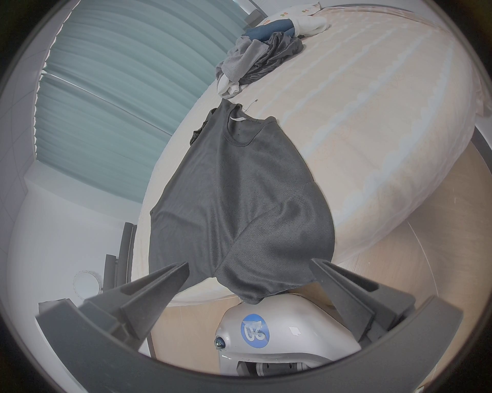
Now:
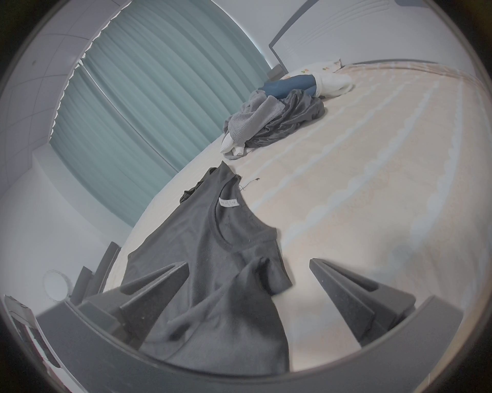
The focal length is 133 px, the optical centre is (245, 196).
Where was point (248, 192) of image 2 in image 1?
[251, 111]
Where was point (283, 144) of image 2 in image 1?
[272, 75]
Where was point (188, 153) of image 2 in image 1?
[178, 114]
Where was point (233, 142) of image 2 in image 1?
[229, 82]
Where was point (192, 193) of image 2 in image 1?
[201, 132]
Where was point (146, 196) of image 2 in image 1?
[147, 168]
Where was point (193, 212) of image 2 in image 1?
[206, 143]
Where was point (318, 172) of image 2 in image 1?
[299, 84]
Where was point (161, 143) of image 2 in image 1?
[148, 113]
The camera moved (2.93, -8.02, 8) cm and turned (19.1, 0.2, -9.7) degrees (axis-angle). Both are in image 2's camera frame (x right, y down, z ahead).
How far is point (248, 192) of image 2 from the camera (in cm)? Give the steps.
Match in image 1: (251, 111)
Lens distortion: too large to triangulate
Depth ≈ 21.6 cm
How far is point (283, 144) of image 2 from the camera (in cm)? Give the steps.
Match in image 1: (272, 75)
Lens distortion: too large to triangulate
Depth ≈ 25.9 cm
